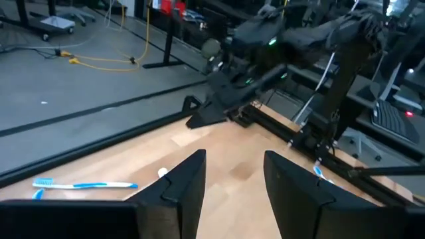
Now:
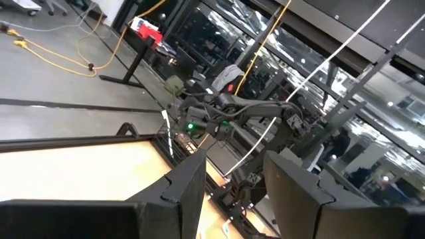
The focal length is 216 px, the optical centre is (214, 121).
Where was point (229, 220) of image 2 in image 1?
[318, 161]
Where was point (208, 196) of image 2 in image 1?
[289, 144]
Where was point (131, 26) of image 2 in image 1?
[153, 6]
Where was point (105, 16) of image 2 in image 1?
[125, 8]
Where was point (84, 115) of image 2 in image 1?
[144, 105]
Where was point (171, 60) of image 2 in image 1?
[202, 25]
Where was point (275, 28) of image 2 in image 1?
out of view
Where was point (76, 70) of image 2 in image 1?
[122, 67]
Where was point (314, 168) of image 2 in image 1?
[392, 89]
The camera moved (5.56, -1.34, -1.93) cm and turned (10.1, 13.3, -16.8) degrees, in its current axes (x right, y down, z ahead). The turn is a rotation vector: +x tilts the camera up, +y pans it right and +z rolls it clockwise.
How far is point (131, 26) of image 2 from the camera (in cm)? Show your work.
In image 1: (153, 6)
Lens distortion: small
Without the rotation = (153, 6) rotated by (-10.1, -13.3, 16.8) degrees = (134, 25)
Parallax in x = 134 − 131 = 3 px, too small to triangulate
Depth by eye ≈ 255.9 cm
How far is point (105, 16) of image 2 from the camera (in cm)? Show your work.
In image 1: (125, 8)
Lens distortion: small
Without the rotation = (125, 8) rotated by (-10.1, -13.3, 16.8) degrees = (105, 15)
Parallax in y = 15 − 16 = -1 px, too small to triangulate
Depth by eye ≈ 468.2 cm
